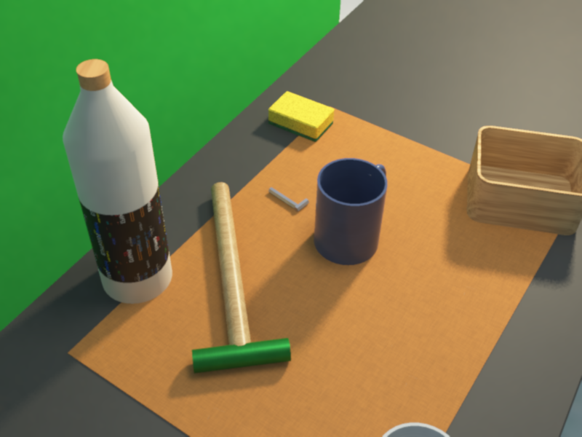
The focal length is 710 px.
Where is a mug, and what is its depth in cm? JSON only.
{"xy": [347, 222], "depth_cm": 86.7}
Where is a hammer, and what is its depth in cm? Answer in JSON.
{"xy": [234, 304], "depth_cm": 84.5}
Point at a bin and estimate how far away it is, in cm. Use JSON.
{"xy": [529, 169], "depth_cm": 104.7}
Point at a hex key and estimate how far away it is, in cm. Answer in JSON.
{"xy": [288, 200], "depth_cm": 99.4}
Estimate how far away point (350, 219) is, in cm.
86.3
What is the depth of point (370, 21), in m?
1.350
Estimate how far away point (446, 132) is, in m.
1.119
